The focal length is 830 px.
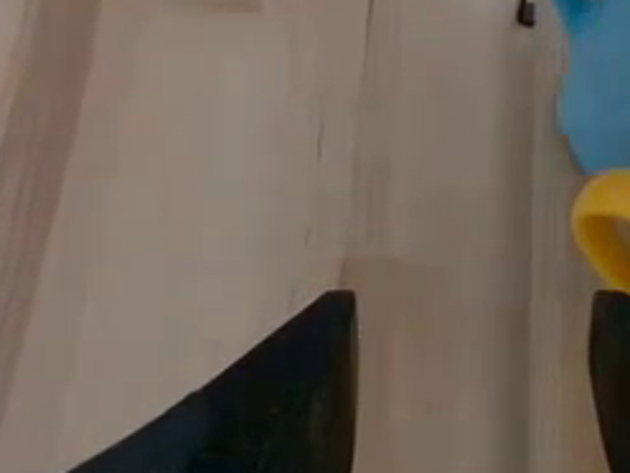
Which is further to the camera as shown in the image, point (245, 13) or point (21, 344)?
point (245, 13)

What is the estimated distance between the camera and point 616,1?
0.216 metres

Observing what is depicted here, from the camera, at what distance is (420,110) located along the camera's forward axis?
334 millimetres

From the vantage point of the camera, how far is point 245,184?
327 millimetres

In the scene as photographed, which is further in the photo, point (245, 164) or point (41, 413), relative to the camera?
point (245, 164)

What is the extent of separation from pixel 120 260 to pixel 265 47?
106mm

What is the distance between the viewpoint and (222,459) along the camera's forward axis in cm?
6.6

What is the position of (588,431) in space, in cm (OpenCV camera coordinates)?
(8.5, 6.1, 25.2)

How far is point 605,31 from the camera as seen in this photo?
0.736ft

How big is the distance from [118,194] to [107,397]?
0.077m

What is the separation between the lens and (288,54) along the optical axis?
1.132 ft

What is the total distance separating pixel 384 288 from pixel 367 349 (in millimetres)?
24

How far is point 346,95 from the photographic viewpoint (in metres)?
0.338

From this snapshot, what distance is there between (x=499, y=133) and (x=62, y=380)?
18.9 centimetres

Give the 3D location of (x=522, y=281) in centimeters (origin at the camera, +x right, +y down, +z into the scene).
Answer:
(7.9, 1.7, 30.9)

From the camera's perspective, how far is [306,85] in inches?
13.40

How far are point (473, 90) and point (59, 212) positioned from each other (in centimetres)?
17.1

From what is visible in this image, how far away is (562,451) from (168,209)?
170mm

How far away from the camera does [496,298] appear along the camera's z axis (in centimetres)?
30.7

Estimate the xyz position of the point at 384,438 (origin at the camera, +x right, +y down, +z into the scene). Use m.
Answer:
(0.025, 0.071, 0.293)

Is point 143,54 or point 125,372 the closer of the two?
point 125,372
